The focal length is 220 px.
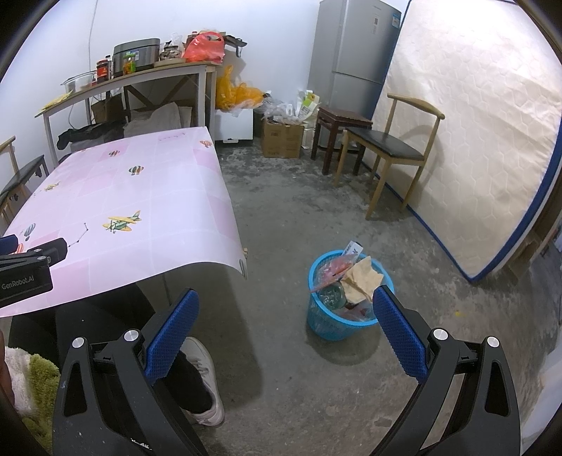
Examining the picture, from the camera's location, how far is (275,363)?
1.779ft

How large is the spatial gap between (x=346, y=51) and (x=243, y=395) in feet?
6.897

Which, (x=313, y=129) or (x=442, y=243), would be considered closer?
(x=442, y=243)

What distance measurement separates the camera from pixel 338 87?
4.721ft

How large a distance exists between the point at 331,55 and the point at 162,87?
1.437 meters

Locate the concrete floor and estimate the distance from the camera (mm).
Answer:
(298, 218), 1058 mm

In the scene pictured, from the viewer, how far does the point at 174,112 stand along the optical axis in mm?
1201

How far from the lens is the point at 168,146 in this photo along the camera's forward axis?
0.474 metres

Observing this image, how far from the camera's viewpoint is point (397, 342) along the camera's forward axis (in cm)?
7.8

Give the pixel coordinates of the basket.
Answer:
(323, 322)

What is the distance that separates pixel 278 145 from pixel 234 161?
1.108 ft

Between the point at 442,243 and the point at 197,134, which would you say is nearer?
the point at 197,134

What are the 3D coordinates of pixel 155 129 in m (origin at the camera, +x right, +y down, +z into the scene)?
(-0.888, -0.687, 1.146)

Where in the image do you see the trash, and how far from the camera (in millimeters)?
[355,277], 492 millimeters

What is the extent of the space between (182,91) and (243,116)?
595 millimetres

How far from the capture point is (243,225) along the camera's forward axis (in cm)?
97.2

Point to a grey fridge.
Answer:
(351,49)

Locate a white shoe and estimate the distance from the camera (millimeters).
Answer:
[204, 368], 435 millimeters

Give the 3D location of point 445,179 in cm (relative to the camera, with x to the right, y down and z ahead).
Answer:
(91.0, -29.4, 97.7)

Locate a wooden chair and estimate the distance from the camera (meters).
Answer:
[390,147], 0.936 meters

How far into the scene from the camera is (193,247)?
0.236 metres

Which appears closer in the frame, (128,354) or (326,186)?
(128,354)

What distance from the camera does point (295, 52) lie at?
160.9 cm
